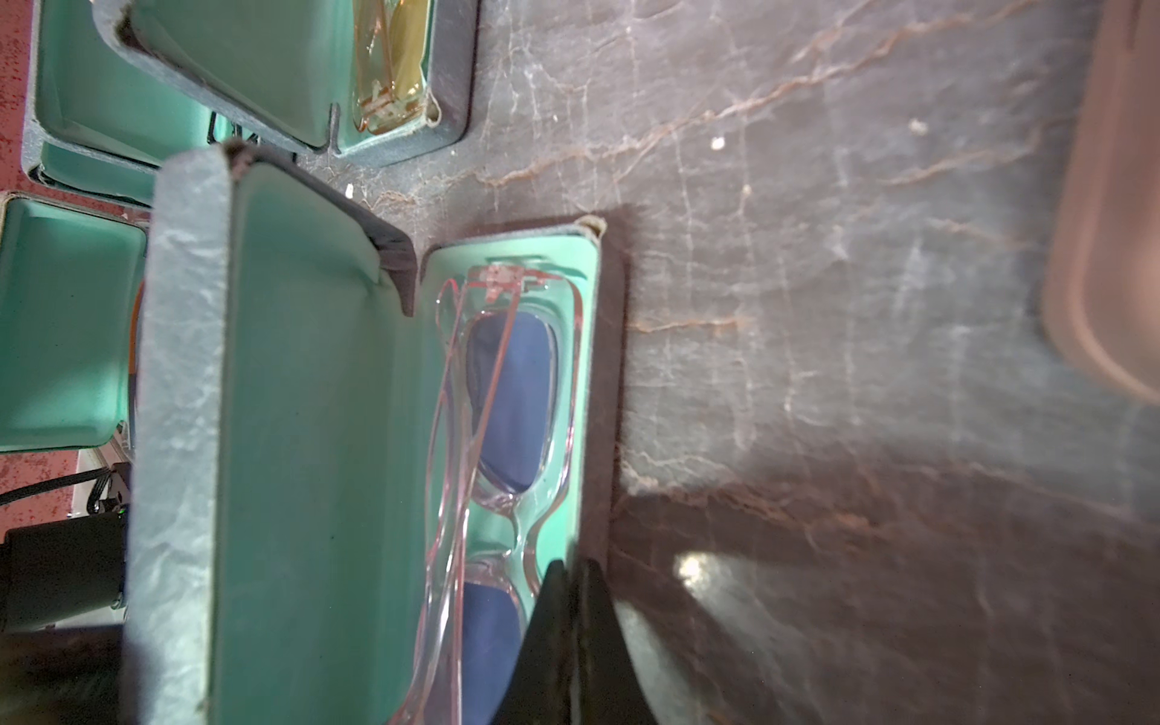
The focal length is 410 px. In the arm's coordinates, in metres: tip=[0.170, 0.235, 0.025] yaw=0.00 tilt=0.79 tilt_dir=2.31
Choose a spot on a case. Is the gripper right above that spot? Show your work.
Case: at (255, 56)
Where the gripper would land: (609, 565)
Offset right in the picture: about -0.110 m
Offset up in the picture: about 0.150 m
Picture right, in the arm's axes = (cos(yaw), sin(yaw)) = (cos(0.00), sin(0.00)) = (1.000, 0.000)
Picture up, in the arm's axes = (-sin(yaw), cos(yaw)) = (0.000, 1.000)
Move = offset right * picture right + offset up * picture up = -0.110 * (1.000, 0.000) + 0.150 * (0.000, 1.000) = (-0.110, 0.150) m
Target = tip + move = (0.170, 0.235) + (-0.110, 0.150) = (0.060, 0.385) m
Distance to move = sqrt((-0.110)^2 + 0.150^2) = 0.186 m
Lined up (within 0.02 m)? 0.186 >= 0.02, so no
